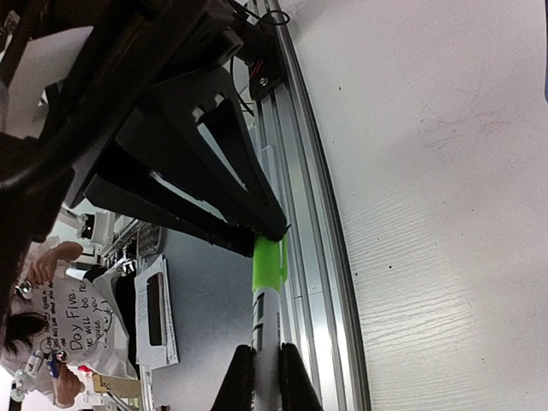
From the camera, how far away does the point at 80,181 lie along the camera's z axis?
9.4 centimetres

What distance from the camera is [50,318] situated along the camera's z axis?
0.767 m

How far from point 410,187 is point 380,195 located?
33 mm

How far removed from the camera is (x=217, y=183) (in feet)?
0.337

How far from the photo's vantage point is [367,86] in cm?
31.4

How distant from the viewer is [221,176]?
10.3 cm

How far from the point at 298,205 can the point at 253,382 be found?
0.902ft

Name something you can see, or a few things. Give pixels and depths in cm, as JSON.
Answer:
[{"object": "white barrel", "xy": [266, 329], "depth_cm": 9.4}, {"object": "cap", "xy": [267, 266], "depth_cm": 11.8}]

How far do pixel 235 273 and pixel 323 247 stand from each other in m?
0.151

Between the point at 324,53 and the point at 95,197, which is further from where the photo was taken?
the point at 324,53

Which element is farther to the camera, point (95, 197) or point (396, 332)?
point (396, 332)

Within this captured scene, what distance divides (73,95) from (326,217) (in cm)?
26.9

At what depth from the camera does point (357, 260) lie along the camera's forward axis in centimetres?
28.3

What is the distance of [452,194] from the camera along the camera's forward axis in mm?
224

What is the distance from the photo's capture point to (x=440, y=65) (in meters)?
0.247

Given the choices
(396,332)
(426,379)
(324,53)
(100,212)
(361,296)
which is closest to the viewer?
(426,379)

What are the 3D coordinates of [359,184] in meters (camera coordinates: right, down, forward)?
(0.096, -0.023, 0.300)

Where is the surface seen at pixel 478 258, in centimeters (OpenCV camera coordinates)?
(17.1, 4.2, 19.6)
